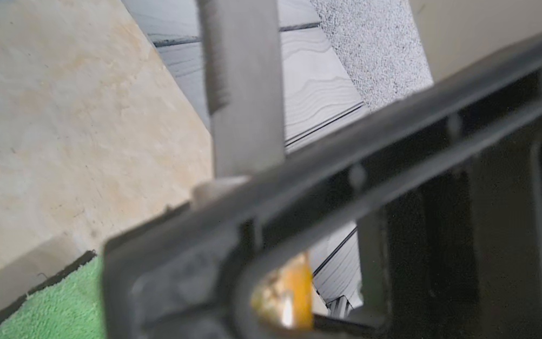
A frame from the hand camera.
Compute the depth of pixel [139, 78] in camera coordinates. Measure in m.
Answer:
Looks like 0.496 m.
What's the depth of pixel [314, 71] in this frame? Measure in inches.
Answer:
22.4 in, roughly.
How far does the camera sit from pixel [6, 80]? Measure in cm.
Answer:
That's 33.3 cm.
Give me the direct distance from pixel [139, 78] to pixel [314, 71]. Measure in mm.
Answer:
Somewhere around 247 mm.
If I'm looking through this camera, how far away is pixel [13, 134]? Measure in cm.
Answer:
Maybe 31.1 cm.
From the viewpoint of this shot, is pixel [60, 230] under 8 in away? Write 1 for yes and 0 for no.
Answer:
0
